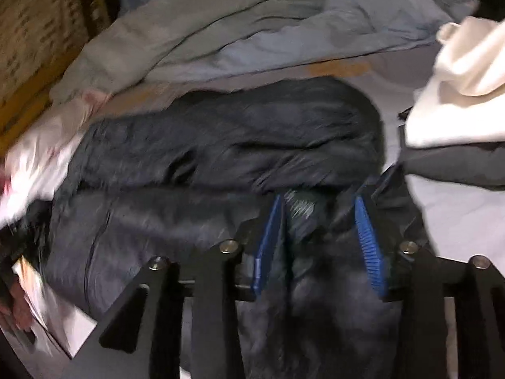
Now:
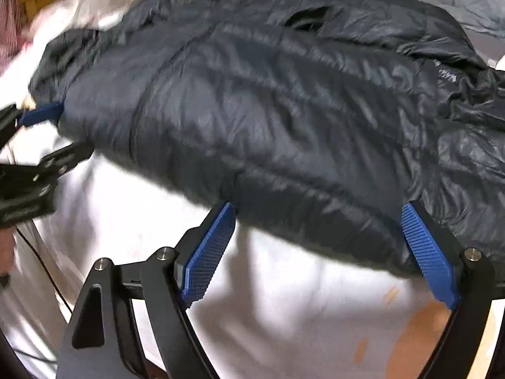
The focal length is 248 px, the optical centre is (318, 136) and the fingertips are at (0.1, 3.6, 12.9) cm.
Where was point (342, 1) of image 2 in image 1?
[213, 126]
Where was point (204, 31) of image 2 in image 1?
[104, 219]
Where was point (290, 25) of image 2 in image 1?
[170, 179]
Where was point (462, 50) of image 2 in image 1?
[319, 169]
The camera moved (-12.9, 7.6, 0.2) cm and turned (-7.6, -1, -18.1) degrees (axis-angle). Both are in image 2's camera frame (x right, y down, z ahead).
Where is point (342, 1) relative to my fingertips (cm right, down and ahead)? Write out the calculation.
In image 1: (213, 126)
Lens distortion: too large to triangulate
Depth ≈ 23.5 cm
Right of the camera ≈ 2.5 cm
Down from the camera ≈ -14.4 cm
From the fingertips = (right, down, depth) − fingertips = (2.5, -14.4, 23.5) − (0.1, 3.6, 12.9) = (2.4, -18.0, 10.6) cm
Is that point where the fingertips would close? no
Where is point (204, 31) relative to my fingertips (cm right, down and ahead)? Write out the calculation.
In image 1: (104, 219)
Lens distortion: too large to triangulate
Depth ≈ 16.5 cm
Right of the camera ≈ -8.8 cm
Down from the camera ≈ -8.1 cm
From the fingertips = (right, down, depth) − fingertips = (-8.8, -8.1, 16.5) − (0.1, 3.6, 12.9) = (-8.9, -11.7, 3.6) cm
Is that point where the fingertips would close? no
